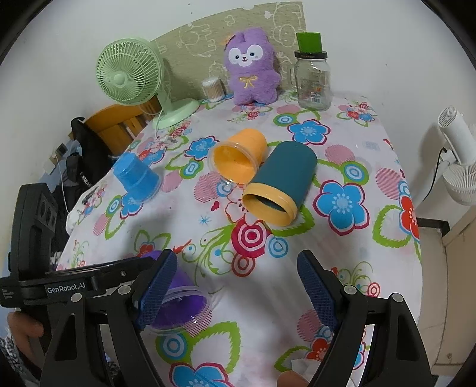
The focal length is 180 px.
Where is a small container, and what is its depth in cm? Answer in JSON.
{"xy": [237, 157], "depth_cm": 29.5}
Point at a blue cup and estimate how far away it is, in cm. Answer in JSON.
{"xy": [139, 180], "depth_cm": 28.5}
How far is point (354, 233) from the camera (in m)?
0.19
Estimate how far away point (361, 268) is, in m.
0.16
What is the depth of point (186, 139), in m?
0.41
